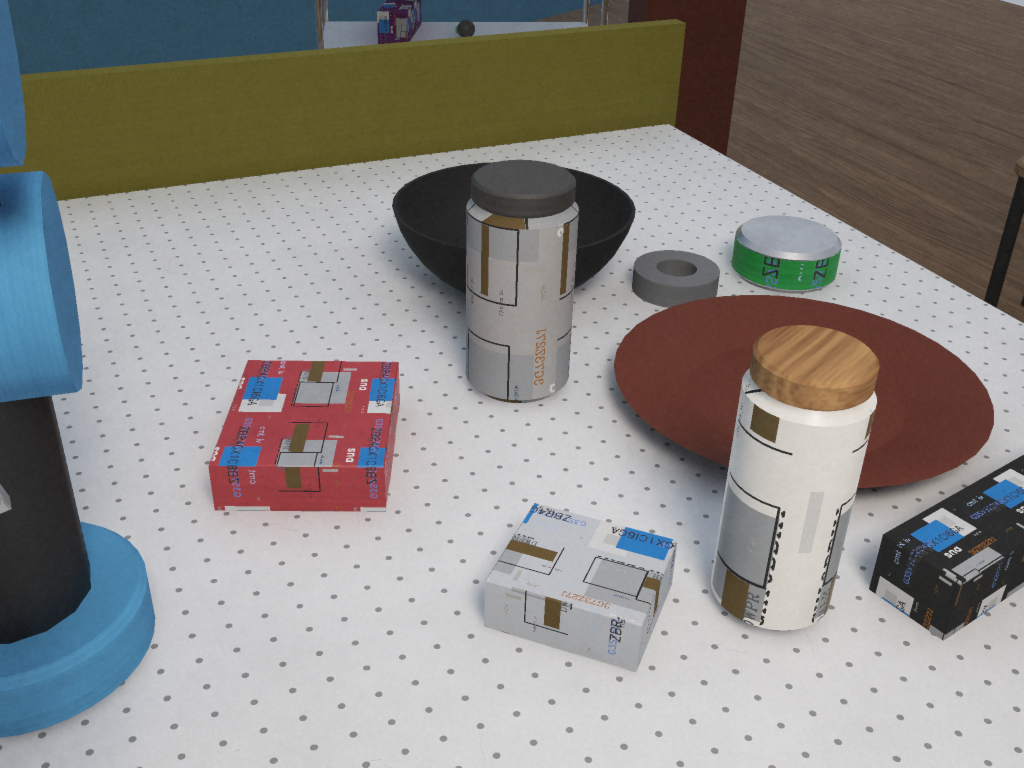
Prompt: For this image, is the camera closer to the spot at pixel <41, 246> or not, when compared with the box seen at <581, 586>? Write 1 for yes and 0 for no.
Response: 1

Prompt: For this image, is the camera closer to the can seen at <786, 254> or not, when compared with the spot at pixel <556, 25>? Write 1 for yes and 0 for no.
Response: 1

Prompt: For this image, is the camera closer to the spot at pixel <755, 357> or not, when compared with the spot at pixel <437, 553>? Write 1 for yes and 0 for no.
Response: 1

